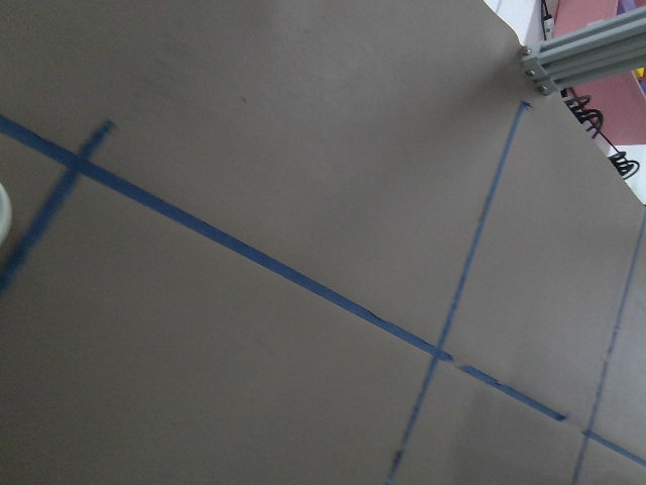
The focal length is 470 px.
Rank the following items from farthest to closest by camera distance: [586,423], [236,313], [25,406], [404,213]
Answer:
[586,423] → [404,213] → [236,313] → [25,406]

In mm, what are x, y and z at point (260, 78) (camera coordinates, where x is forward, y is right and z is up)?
(389, -52, 138)

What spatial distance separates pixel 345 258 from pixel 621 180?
577 millimetres

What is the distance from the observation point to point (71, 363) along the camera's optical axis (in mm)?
311

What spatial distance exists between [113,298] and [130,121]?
0.408ft

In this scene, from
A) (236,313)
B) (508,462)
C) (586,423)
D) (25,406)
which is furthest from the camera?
(586,423)

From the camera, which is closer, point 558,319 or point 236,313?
point 236,313

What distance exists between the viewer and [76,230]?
31.2cm

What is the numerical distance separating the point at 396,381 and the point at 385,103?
281 mm

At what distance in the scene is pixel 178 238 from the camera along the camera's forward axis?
13.82 inches

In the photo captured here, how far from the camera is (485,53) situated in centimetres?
55.6

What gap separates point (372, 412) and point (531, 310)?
0.286 meters

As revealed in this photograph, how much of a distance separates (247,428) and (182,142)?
234 mm

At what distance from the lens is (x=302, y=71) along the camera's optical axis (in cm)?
41.2

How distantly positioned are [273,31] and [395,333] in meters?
0.305

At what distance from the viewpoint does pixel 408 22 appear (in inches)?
19.11

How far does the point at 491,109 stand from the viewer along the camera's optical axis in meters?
0.564

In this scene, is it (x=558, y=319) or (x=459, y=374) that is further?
(x=558, y=319)

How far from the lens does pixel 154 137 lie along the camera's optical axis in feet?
1.117

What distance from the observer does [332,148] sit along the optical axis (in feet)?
1.415

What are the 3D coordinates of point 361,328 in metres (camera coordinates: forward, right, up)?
(0.454, 0.037, -0.081)

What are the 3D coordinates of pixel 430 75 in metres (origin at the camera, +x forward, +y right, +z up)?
(0.504, 0.115, 0.182)
